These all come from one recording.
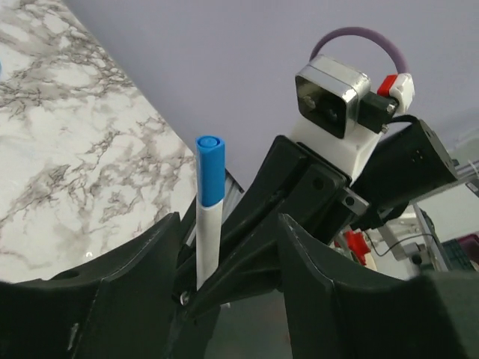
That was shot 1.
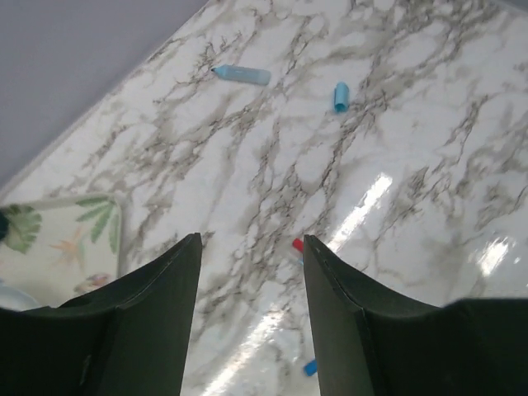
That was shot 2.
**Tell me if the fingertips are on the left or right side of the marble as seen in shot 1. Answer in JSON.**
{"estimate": "right"}

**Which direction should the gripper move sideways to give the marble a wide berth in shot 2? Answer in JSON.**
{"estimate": "left"}

